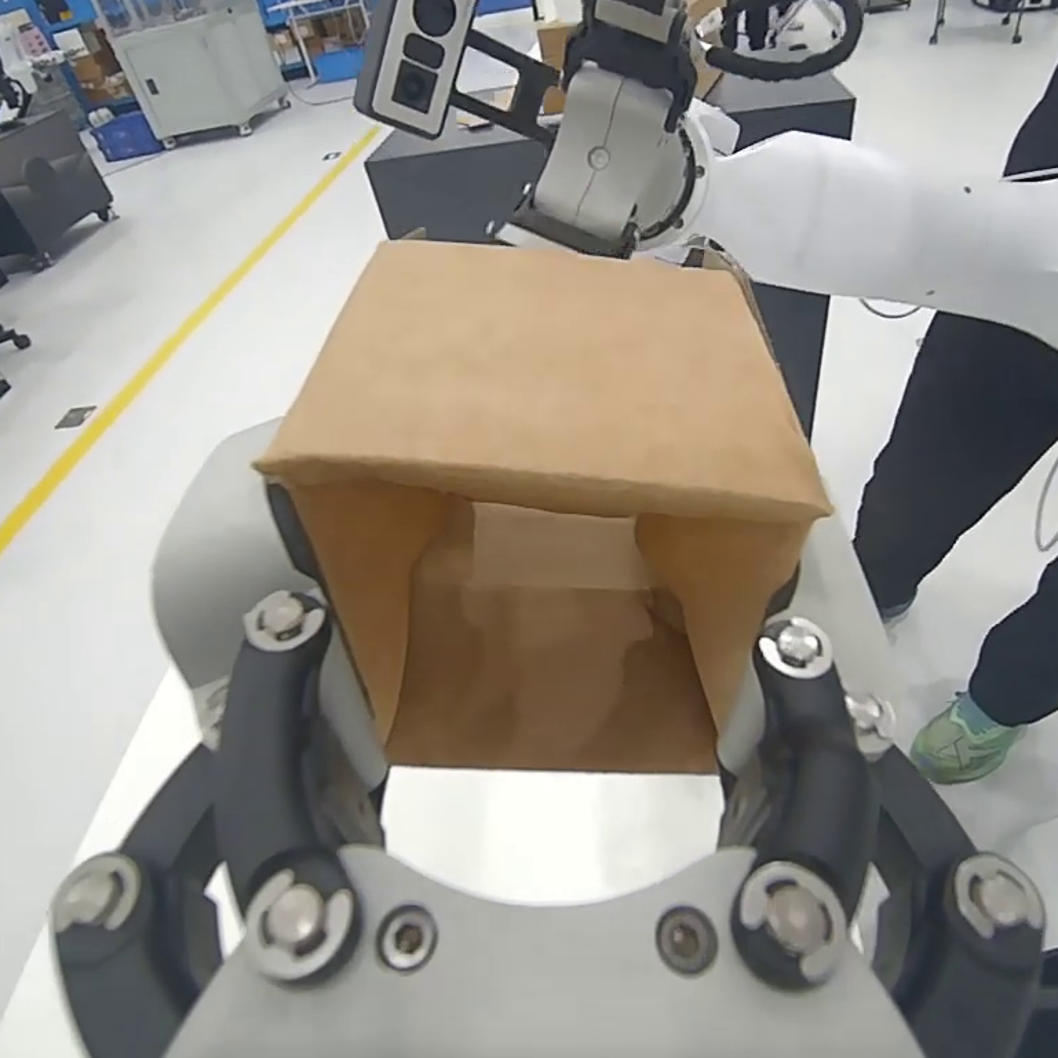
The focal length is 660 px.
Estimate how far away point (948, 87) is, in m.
3.424
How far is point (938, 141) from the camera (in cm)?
292.1
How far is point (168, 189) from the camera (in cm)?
419.2
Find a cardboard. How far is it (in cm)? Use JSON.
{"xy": [550, 471], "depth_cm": 9.3}
